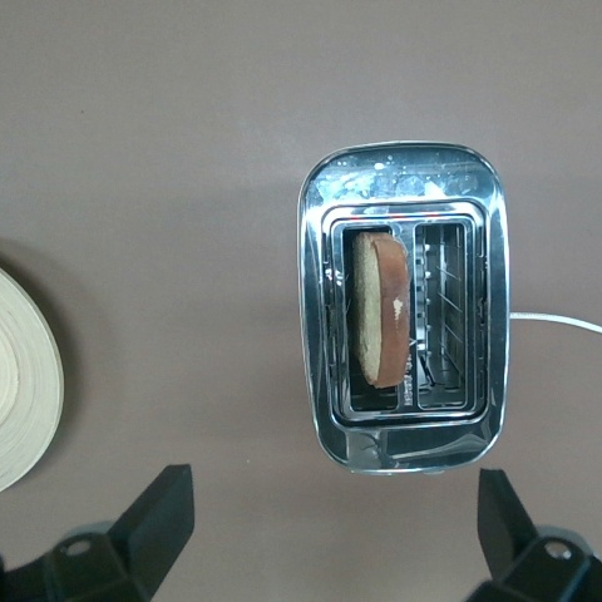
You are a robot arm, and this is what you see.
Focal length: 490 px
the toaster at pixel x=433, y=195 lateral position vs fingertips: Right by 55 millimeters.
TCP approach offset of the bread at pixel x=379, y=253: 153 millimeters.
L/R of the bread at pixel x=379, y=253 w.r.t. gripper: Right.
forward gripper travel left to the toaster at pixel x=433, y=195: 191 millimeters.
Image-frame vertical shift to point the fingers at the toaster at pixel x=433, y=195: Up.
